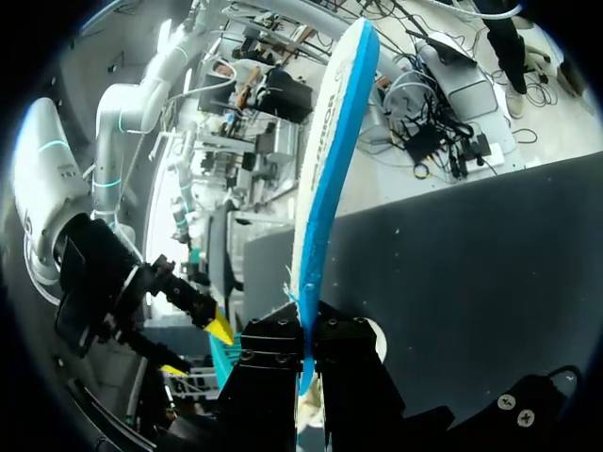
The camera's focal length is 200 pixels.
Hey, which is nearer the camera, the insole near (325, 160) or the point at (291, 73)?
The insole near (325, 160) is nearer.
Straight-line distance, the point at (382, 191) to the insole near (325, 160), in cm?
About 106.9 cm apart.
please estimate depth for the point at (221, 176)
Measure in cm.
Looks like 372.4 cm.
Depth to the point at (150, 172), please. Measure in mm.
I'd estimate 3782 mm.
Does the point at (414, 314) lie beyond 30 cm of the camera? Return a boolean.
false
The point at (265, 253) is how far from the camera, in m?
Around 0.590 m.
